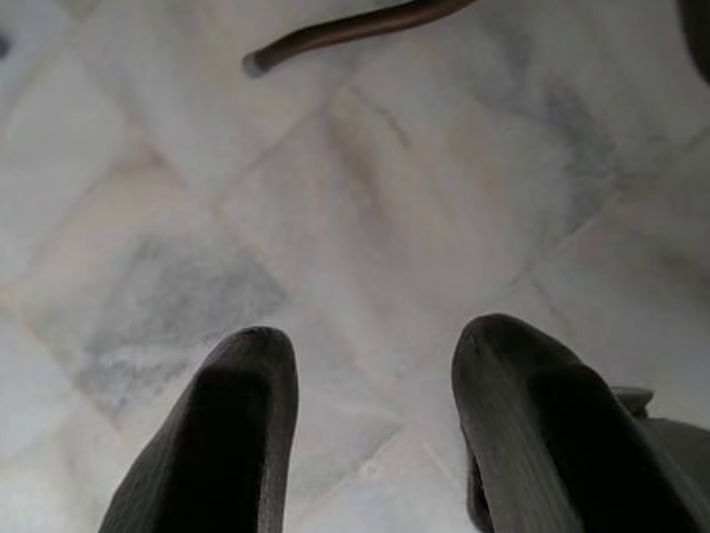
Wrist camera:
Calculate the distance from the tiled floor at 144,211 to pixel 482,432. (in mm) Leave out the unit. 681
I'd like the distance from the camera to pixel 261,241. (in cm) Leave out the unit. 69
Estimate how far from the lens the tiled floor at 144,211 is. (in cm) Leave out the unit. 71
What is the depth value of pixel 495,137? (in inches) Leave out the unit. 26
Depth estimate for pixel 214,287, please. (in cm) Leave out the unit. 69
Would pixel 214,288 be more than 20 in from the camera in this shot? Yes.
